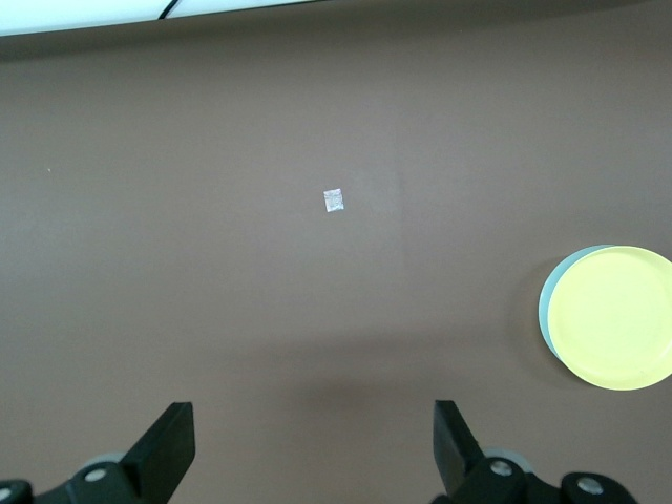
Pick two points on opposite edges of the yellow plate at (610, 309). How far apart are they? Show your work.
True span ≈ 18.5 cm
Edges: (610, 248), (610, 387)
Span in the image = 387 − 248 = 139 px
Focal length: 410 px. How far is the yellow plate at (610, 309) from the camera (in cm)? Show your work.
Depth = focal length × true span / span in the image = 410 × 18.5 / 139 = 54.6 cm
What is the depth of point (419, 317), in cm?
56.0
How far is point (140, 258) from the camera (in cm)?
58.3
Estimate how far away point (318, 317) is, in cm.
56.8
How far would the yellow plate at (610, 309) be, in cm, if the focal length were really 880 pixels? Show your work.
Depth = focal length × true span / span in the image = 880 × 18.5 / 139 = 117.1 cm
